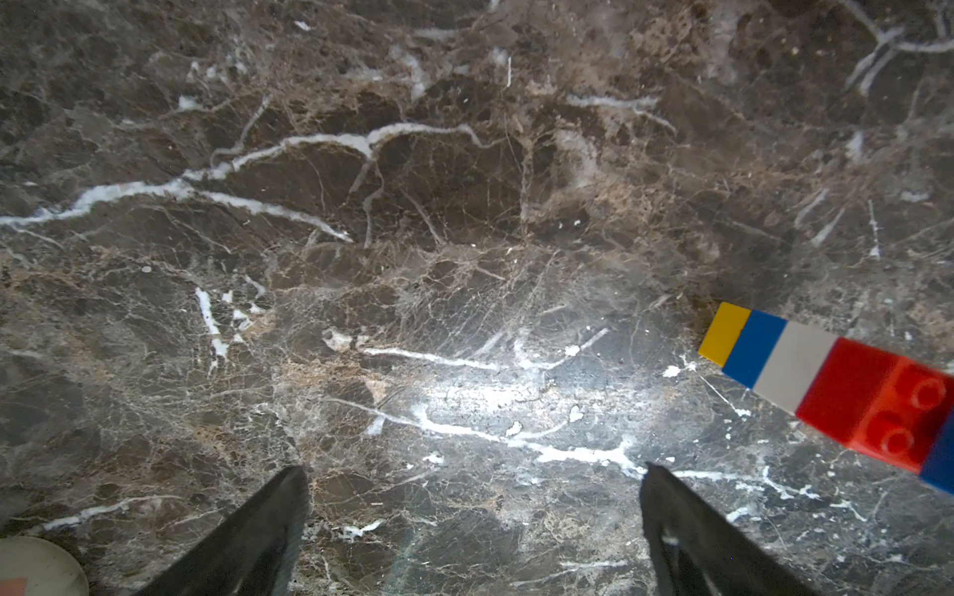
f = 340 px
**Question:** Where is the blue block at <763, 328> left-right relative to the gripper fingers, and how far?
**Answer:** 13.2 centimeters to the right.

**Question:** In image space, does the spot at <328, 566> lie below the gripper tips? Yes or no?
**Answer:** Yes.

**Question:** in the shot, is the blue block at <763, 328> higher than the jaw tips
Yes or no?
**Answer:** Yes.

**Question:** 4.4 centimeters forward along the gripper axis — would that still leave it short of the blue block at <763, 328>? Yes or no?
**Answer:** Yes.

